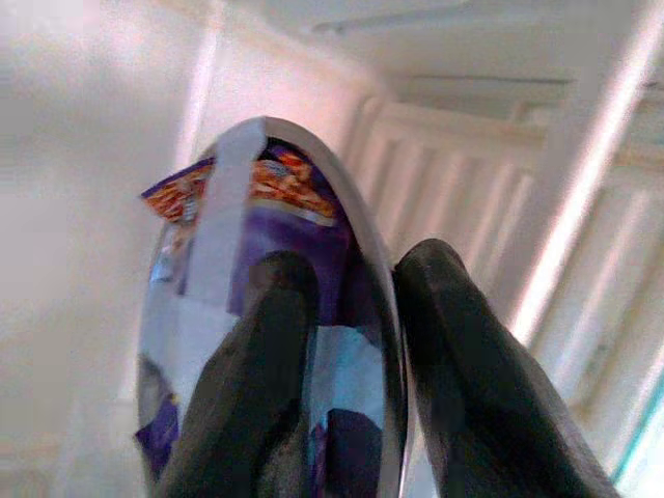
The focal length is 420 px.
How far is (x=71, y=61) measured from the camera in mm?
217

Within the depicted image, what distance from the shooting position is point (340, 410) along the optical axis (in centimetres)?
9.6

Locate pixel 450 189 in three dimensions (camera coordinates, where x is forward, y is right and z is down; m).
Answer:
(0.281, 0.079, -0.037)

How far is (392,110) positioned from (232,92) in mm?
120

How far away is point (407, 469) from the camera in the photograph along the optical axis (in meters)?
0.085

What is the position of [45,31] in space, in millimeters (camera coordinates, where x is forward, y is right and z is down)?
(208, -142, -106)

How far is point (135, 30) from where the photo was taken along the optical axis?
8.97 inches

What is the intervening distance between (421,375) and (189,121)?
23.2cm

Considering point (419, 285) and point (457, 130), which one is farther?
point (457, 130)

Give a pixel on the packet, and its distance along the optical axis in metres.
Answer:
(227, 312), 0.123 metres

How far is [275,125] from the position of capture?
124 mm

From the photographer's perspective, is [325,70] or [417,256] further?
[325,70]

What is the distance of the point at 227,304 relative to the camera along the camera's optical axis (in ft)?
0.405

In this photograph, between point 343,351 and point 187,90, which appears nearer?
point 343,351

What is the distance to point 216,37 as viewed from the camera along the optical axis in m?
0.253

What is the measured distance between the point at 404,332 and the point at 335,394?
23 millimetres

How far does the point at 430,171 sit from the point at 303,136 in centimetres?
19.4

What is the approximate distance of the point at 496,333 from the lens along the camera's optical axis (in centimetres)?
6.6
